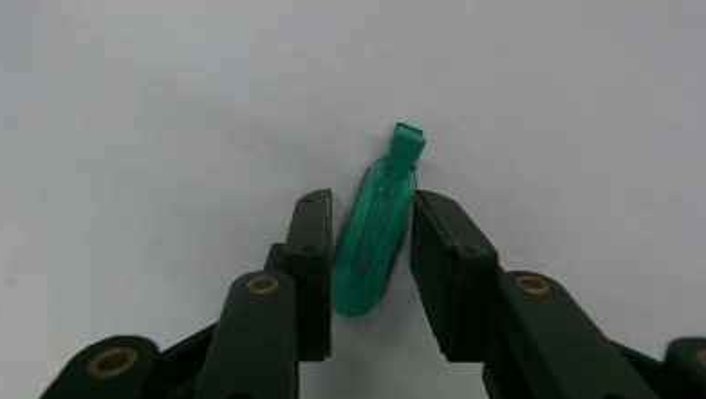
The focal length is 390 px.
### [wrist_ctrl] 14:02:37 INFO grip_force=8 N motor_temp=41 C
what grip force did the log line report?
8 N

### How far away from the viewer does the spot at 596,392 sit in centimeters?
about 4.8 cm

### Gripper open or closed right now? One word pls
Open

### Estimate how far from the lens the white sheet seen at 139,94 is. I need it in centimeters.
about 10.8 cm

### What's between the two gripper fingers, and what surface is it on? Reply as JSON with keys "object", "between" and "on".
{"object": "green plastic piece", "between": "gripper fingers", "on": "plain pale surface"}

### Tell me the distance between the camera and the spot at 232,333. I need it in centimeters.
about 5.7 cm

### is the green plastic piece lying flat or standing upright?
lying flat

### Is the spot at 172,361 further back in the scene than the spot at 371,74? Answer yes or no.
no

